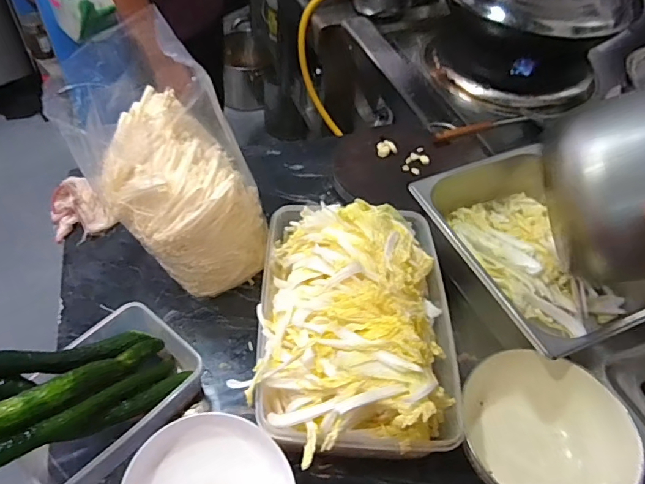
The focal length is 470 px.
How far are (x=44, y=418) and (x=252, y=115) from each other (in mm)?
2084

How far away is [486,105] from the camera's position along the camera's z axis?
1235 millimetres

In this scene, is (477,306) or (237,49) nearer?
(477,306)

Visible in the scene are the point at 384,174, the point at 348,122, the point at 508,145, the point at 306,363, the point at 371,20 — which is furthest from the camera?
the point at 348,122

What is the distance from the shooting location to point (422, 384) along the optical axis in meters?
0.521

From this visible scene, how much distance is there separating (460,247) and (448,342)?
14.5 cm

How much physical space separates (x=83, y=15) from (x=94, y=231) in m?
1.284

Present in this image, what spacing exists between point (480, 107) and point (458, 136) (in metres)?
0.228

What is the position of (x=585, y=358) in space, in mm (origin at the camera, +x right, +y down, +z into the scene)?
(403, 185, 781)

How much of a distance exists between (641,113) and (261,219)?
1.550 feet

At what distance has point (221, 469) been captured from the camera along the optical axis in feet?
1.867

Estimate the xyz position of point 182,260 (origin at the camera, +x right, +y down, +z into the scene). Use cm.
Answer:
(-20.7, 2.7, 66.8)

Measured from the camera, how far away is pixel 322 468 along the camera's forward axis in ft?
1.944

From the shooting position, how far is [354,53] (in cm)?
136.1

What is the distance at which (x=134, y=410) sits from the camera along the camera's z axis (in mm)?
549

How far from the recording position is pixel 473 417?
2.208 feet

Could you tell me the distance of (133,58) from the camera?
0.701 meters

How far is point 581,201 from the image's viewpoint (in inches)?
22.50

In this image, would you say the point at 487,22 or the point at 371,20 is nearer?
the point at 487,22

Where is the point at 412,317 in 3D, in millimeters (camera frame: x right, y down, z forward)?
(110, 97, 607)

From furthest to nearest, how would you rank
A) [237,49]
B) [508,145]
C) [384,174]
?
[237,49] > [508,145] > [384,174]

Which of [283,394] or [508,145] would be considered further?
[508,145]

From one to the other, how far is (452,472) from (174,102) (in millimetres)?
658
